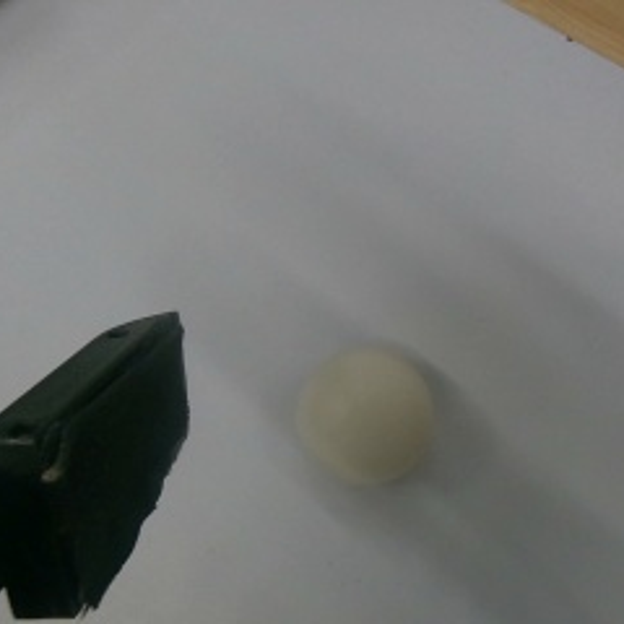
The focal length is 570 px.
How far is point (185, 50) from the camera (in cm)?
24.7
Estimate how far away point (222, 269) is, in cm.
21.1
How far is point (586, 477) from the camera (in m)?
0.183
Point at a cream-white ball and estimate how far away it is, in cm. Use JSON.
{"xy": [365, 401], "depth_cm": 15.5}
